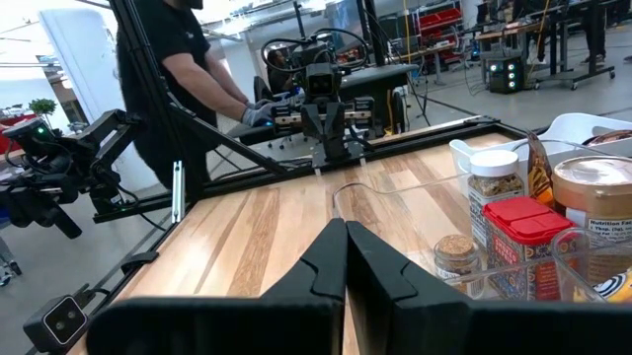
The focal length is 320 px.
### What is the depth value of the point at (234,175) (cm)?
Around 85.9 centimetres

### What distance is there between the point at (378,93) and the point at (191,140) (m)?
Around 0.722 metres

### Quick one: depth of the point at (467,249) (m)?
Around 0.289 metres

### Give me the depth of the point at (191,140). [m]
Around 0.781 metres

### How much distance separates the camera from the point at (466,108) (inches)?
Around 166.3 inches

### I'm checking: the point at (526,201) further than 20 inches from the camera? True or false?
False

